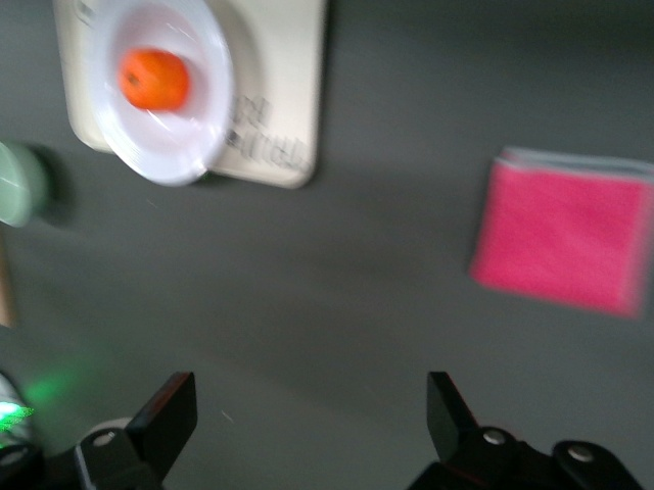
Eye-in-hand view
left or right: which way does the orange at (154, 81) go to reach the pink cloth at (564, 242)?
right
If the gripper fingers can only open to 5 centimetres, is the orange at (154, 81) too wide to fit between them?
yes
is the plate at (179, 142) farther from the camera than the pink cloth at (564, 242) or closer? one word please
farther
